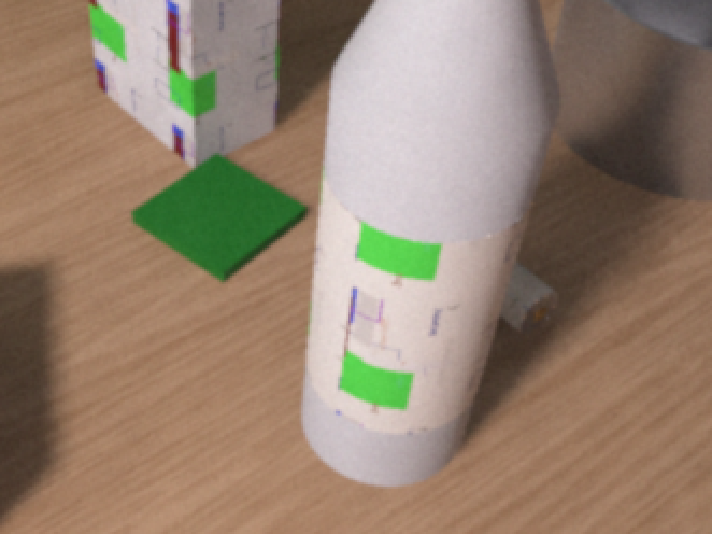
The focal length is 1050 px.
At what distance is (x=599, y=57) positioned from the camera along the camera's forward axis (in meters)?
0.60

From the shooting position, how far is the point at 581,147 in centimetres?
63.8

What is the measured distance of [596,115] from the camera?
0.62 meters

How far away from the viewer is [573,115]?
2.083 ft

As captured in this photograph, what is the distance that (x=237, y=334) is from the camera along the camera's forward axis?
52.1 cm

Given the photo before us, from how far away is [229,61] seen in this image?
573mm

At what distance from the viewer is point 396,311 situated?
15.19 inches
